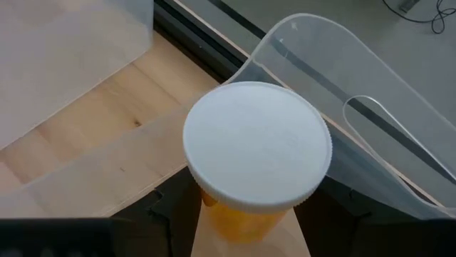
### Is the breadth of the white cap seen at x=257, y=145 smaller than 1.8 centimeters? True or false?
False

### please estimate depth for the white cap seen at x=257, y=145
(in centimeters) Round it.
Roughly 7 centimeters

